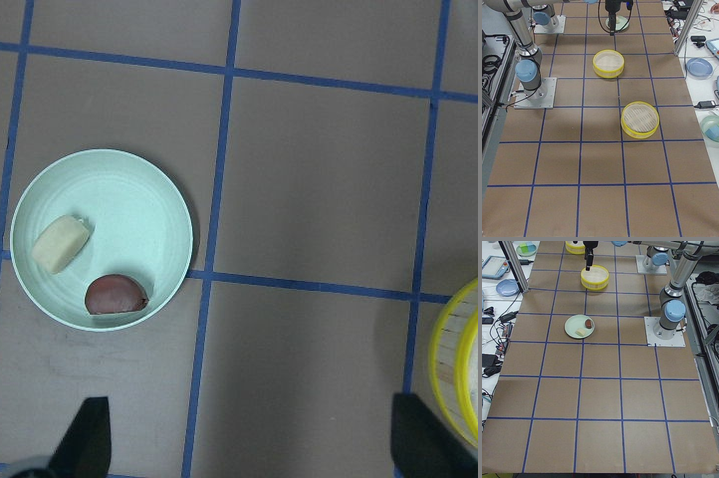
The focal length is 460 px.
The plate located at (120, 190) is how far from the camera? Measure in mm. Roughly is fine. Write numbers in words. five hundred twenty-eight millimetres
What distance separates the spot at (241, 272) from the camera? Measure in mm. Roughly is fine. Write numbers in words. five hundred thirty-six millimetres
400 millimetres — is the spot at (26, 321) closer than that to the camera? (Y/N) N
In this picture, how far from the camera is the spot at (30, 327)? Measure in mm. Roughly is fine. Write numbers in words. five hundred seventeen millimetres
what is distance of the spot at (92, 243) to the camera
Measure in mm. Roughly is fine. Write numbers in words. five hundred twenty-three millimetres
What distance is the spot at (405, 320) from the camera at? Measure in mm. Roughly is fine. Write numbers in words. five hundred forty-six millimetres
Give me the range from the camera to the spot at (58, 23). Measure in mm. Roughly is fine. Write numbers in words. five hundred thirty-three millimetres
